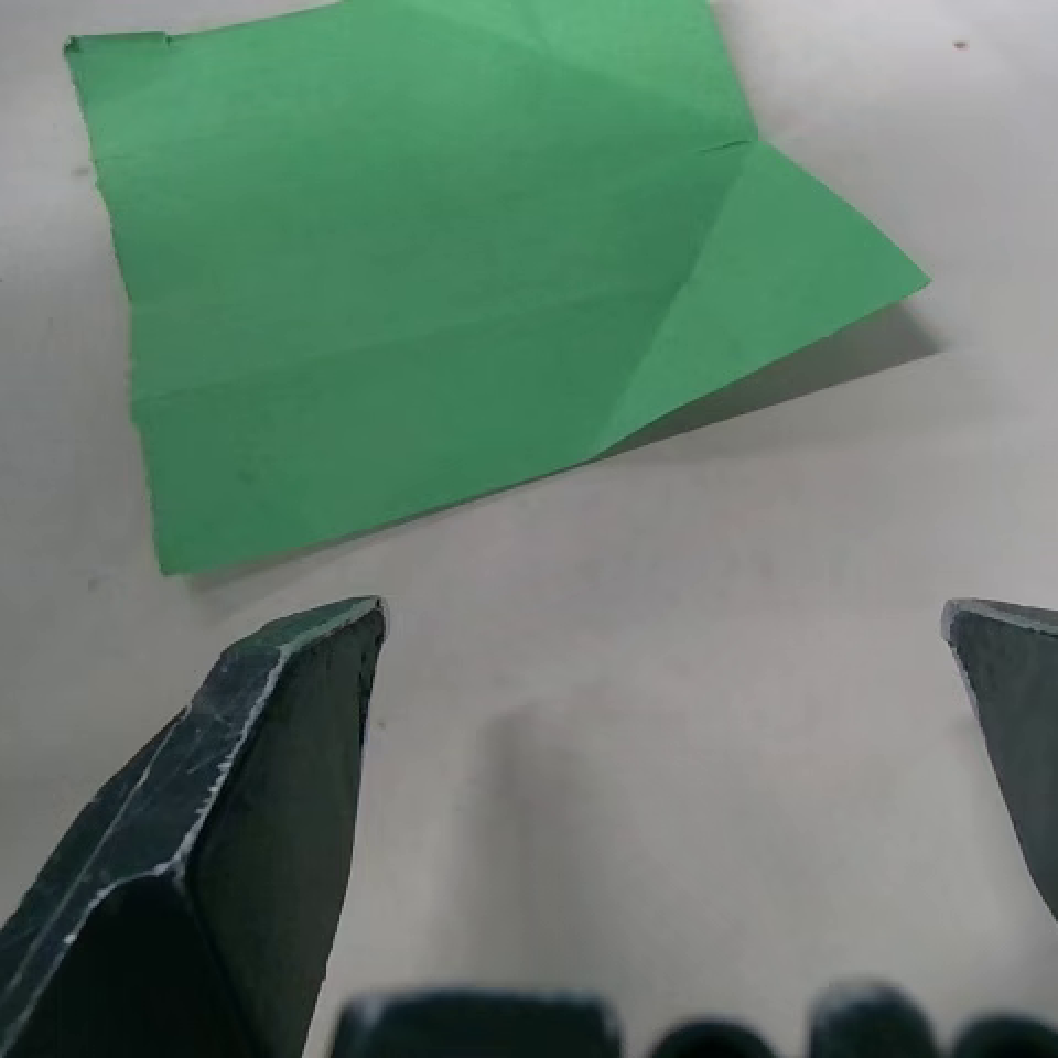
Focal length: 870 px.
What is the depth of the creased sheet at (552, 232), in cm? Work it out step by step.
Physical size ≈ 15.1 cm
Opposite edges: (131, 310), (820, 183)
Apparent size = sqrt((820 - 131)^2 + (310 - 183)^2) = 701 px
Distance = focal length * physical size / apparent size = 870 * 15.1 / 701 = 18.7 cm
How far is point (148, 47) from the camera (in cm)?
22.9
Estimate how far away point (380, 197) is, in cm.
19.5
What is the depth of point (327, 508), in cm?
14.9
